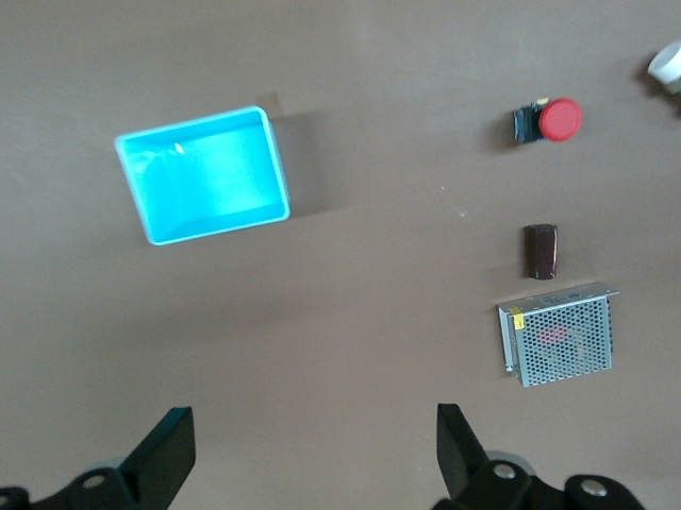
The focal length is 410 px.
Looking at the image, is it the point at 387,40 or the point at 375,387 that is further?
the point at 375,387

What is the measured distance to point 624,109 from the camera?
453 mm

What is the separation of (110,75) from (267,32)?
176 mm

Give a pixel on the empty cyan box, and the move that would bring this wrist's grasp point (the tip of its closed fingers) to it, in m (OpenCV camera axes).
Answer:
(201, 176), offset (-0.151, -0.156, 0.303)

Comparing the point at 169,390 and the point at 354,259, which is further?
the point at 169,390

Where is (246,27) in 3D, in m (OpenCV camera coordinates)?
(-0.102, -0.243, 0.427)

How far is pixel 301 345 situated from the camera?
0.526 m

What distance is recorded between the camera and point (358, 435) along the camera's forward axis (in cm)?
56.3

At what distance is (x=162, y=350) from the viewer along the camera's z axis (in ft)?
1.724

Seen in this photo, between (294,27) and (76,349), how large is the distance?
472mm

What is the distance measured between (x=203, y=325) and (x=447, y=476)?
17.16 inches

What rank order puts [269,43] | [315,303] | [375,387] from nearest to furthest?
[269,43] < [315,303] < [375,387]

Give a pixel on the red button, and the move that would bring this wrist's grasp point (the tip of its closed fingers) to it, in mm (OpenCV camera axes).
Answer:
[558, 121], offset (212, -192, 220)

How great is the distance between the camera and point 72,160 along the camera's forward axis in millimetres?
462

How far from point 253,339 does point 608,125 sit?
48.5 cm

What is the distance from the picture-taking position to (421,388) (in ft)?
1.786

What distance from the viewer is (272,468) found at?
0.577 meters

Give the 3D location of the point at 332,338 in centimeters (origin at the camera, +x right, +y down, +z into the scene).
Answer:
(-1.4, 10.0, 52.3)

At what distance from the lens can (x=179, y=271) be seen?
1.632 feet
